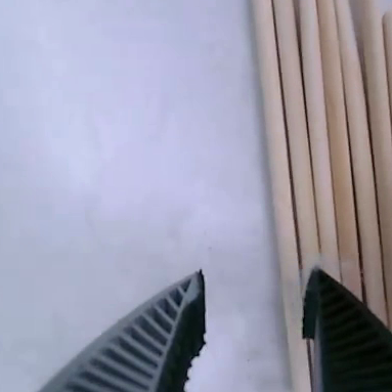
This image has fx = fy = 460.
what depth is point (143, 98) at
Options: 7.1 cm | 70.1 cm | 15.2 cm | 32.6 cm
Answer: 15.2 cm
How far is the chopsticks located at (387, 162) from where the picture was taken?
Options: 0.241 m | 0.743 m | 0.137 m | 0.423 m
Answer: 0.137 m
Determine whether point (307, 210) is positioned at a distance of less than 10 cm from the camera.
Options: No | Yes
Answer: No
